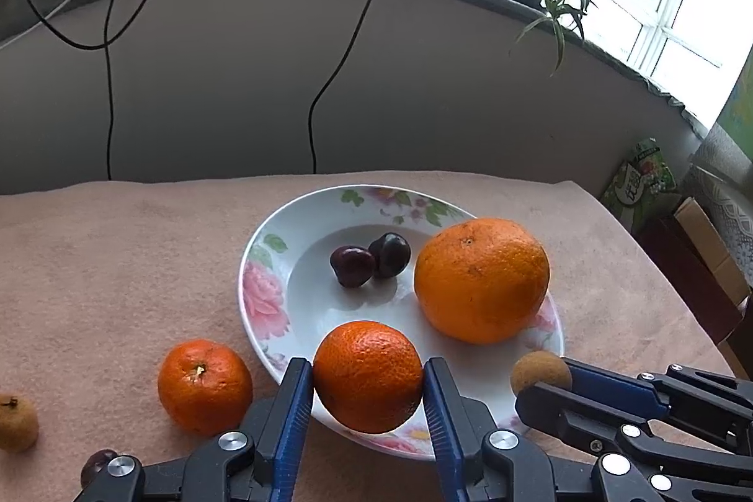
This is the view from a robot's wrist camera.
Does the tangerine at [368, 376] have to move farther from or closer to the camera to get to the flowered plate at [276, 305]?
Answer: farther
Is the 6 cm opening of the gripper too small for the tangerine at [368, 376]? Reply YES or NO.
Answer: NO
